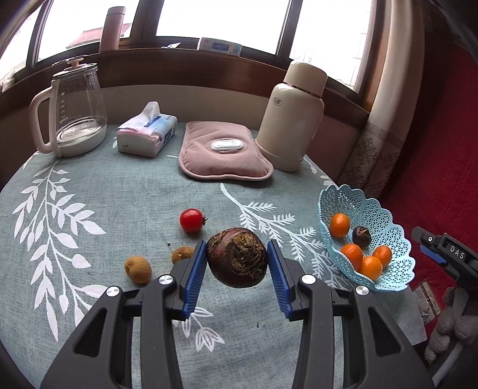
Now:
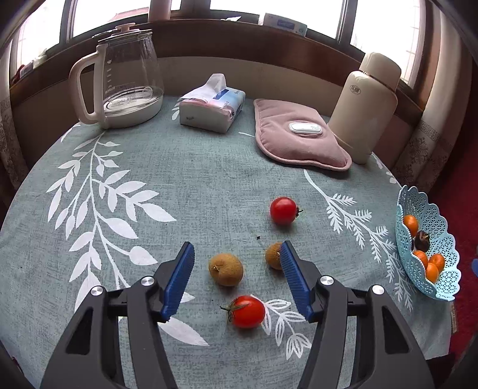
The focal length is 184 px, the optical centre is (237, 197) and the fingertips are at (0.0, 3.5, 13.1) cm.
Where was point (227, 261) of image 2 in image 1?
[135, 261]
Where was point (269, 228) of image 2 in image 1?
[179, 236]
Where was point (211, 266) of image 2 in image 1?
[125, 266]
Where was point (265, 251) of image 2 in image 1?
[172, 255]
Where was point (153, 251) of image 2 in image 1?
[88, 257]
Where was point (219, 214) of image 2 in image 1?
[139, 226]
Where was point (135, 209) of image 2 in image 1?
[77, 225]
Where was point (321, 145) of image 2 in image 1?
[239, 159]
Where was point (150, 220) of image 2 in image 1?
[87, 233]
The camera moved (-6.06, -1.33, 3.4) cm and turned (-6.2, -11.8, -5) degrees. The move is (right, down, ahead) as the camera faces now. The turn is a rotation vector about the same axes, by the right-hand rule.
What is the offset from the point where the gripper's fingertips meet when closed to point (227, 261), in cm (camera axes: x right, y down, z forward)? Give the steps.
Match in image 1: (135, 261)
Lens distortion: too large to triangulate
Depth by eye: about 13.7 cm
Right of the camera = (x - centre x) * depth / focal length = (227 - 237) * 13.7 / 184 = -0.7 cm
Down from the camera = (y - centre y) * depth / focal length = (261 - 197) * 13.7 / 184 = 4.8 cm
From the fingertips = (right, down, depth) - fingertips = (-0.7, 4.8, 13.7) - (0.0, 3.5, 13.1) = (-0.7, 1.3, 0.6) cm
Between the fingers? maybe
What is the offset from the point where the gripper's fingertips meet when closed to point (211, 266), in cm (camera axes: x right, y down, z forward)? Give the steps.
Match in image 1: (125, 266)
Lens distortion: too large to triangulate
Depth by eye: about 13.8 cm
Right of the camera: about -2.0 cm
Down from the camera: about 5.4 cm
From the fingertips = (right, down, depth) - fingertips = (-2.0, 5.4, 13.8) - (0.0, 3.5, 13.1) = (-2.0, 1.9, 0.7) cm
Between the fingers? no
